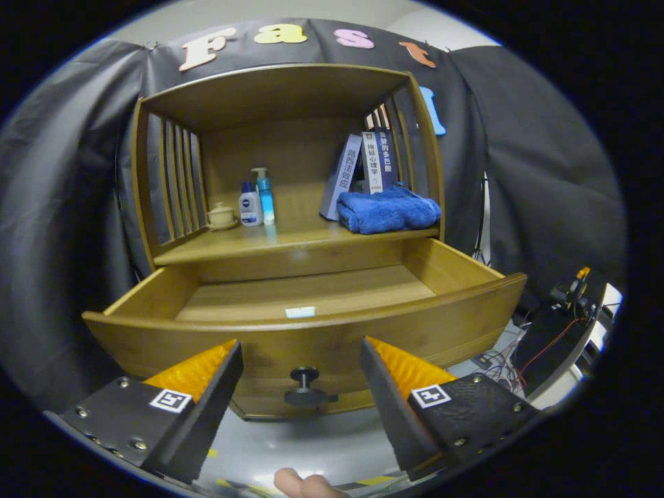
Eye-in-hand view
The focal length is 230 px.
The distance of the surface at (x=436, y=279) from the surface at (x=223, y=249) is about 15.0 inches.
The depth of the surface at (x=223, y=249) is 13.8 inches.
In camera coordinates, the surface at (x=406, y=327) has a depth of 6.6 inches.
